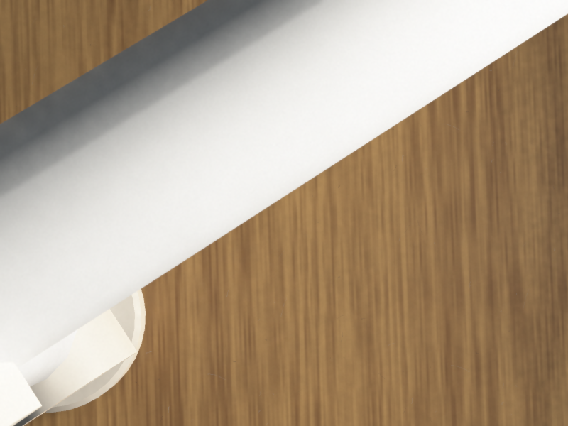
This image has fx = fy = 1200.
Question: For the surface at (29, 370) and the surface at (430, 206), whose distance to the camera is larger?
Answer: surface at (430, 206)

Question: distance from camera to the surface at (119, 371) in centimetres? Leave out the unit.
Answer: 85.6

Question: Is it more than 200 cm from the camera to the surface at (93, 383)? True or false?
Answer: False.

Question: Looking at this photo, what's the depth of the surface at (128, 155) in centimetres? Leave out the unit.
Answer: 40.8

